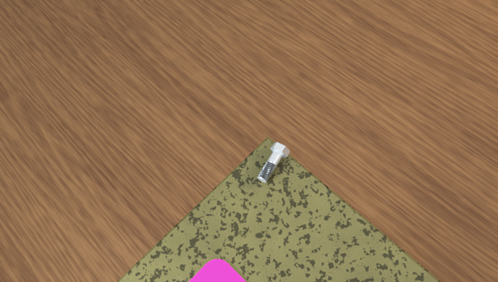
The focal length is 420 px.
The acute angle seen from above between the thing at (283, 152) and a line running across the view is 58°.
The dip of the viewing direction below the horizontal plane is 63°.
